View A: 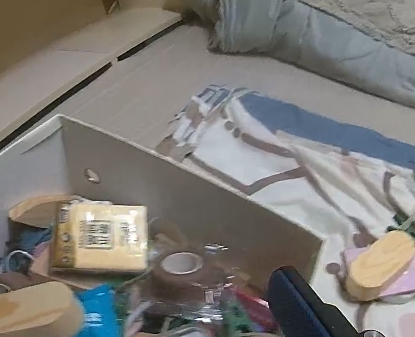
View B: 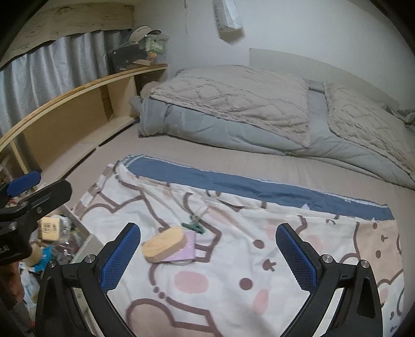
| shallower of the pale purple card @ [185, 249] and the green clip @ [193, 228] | the pale purple card |
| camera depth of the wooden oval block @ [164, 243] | 268 mm |
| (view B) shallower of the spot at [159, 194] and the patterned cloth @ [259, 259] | the patterned cloth @ [259, 259] |
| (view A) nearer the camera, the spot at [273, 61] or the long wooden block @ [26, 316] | the long wooden block @ [26, 316] |
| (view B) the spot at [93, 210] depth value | 343 mm |
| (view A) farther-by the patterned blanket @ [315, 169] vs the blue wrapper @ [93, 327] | 212 mm |
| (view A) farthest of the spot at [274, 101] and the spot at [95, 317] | the spot at [274, 101] |
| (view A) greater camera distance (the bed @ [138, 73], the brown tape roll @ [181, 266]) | the bed |
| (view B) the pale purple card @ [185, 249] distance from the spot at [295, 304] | 232 mm |
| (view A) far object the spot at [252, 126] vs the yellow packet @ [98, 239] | the spot at [252, 126] |
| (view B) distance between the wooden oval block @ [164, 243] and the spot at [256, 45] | 1020 mm |
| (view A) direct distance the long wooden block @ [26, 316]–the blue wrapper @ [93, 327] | 45 mm |
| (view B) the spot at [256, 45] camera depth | 649 mm |
